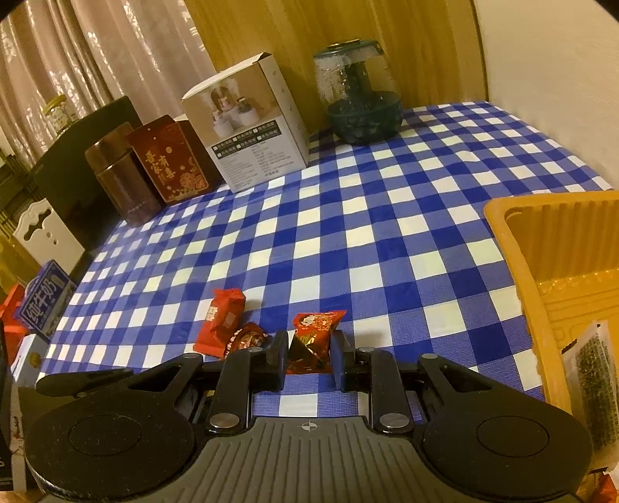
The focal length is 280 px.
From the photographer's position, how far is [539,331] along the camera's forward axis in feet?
0.32

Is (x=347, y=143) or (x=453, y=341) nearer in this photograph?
(x=453, y=341)

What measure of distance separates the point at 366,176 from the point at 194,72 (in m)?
1.24

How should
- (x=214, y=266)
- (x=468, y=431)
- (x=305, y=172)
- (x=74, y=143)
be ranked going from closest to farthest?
(x=468, y=431) → (x=214, y=266) → (x=305, y=172) → (x=74, y=143)

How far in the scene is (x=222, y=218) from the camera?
15.97 inches

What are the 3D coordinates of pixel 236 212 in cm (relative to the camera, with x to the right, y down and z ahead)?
(-10.4, -5.7, 40.6)

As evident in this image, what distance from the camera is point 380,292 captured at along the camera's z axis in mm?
226

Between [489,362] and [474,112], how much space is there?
18.34 inches

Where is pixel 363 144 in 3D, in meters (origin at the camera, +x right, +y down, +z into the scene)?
(0.084, -0.168, 0.429)

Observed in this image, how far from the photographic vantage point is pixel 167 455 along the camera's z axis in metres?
0.04

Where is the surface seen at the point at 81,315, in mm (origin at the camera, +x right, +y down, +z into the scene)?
(-369, 97, 352)

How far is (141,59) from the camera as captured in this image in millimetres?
1014

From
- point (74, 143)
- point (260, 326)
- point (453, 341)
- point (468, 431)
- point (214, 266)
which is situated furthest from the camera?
point (74, 143)

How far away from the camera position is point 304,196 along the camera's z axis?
0.37 meters

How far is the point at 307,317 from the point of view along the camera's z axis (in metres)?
0.15

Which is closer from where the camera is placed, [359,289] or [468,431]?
[468,431]

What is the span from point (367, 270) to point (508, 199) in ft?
0.43

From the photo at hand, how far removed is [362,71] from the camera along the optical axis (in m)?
0.35

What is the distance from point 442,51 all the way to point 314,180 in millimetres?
369

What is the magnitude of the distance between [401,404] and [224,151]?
1.398ft

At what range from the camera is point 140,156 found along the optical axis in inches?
17.25

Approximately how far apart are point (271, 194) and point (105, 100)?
139.8 cm

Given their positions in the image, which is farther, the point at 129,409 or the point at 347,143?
the point at 347,143
